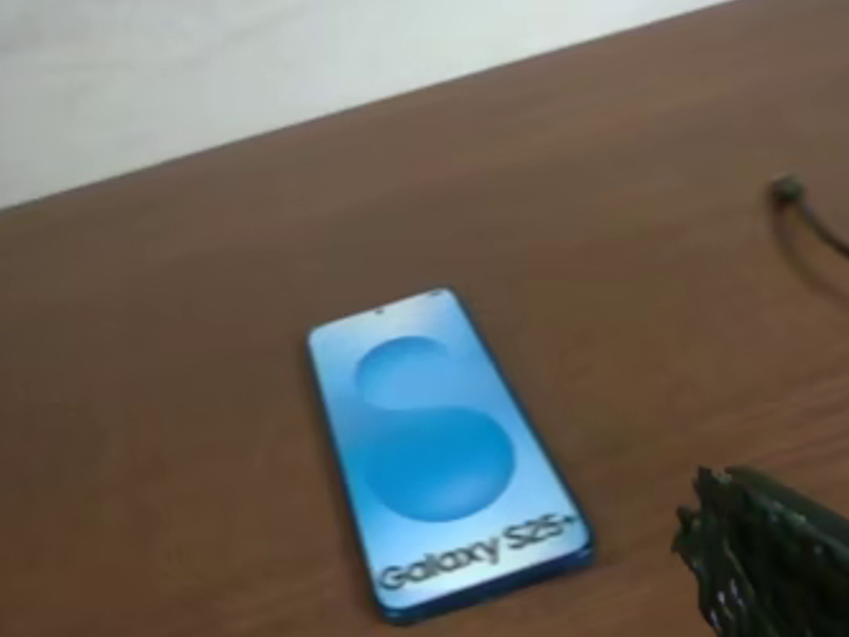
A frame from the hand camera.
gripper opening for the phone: 7.3 centimetres
